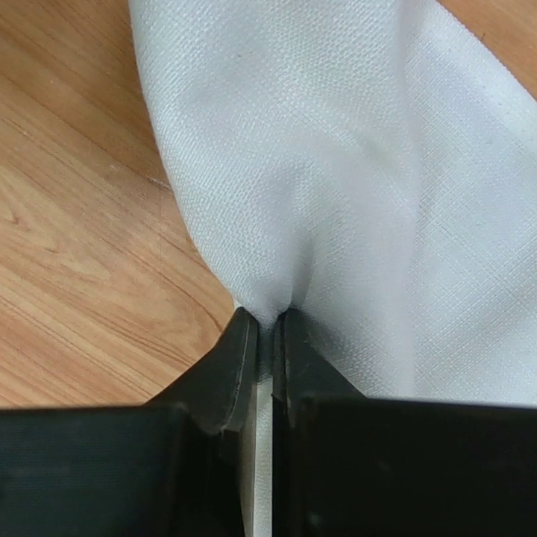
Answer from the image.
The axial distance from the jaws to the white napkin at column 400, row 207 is 0.023 m.
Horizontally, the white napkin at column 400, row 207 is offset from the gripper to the right.
